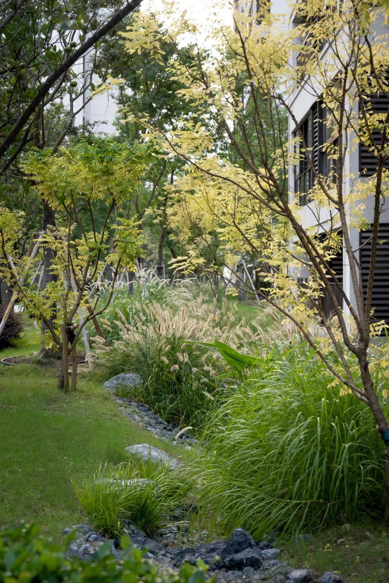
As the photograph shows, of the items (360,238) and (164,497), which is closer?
(164,497)

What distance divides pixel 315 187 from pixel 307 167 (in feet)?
25.8

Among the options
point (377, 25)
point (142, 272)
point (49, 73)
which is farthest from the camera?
point (142, 272)

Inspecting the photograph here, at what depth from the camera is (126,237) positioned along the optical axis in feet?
23.9

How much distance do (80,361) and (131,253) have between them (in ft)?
12.9

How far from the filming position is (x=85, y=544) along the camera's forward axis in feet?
12.0

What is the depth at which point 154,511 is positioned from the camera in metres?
4.31

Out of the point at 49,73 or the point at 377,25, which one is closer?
the point at 49,73

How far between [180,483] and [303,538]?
126cm

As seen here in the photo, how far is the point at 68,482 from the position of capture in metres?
4.64

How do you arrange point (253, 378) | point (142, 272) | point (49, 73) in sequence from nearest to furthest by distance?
point (253, 378)
point (49, 73)
point (142, 272)

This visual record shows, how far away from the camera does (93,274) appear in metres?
7.54

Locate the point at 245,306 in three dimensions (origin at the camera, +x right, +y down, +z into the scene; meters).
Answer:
(2.07, 0.62, 22.62)

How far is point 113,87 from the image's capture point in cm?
487

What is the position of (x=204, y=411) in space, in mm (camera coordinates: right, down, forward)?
(137, 1603, 7484)

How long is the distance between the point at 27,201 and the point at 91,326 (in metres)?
3.68

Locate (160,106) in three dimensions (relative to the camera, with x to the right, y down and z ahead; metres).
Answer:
(-1.27, -6.98, 21.17)

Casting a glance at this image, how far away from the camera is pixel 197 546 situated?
13.0 ft

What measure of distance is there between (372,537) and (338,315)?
4.73 feet

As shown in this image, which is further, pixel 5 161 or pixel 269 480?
pixel 5 161

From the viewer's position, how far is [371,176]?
4992mm

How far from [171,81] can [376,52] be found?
17.7 metres

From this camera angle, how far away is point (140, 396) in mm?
7988
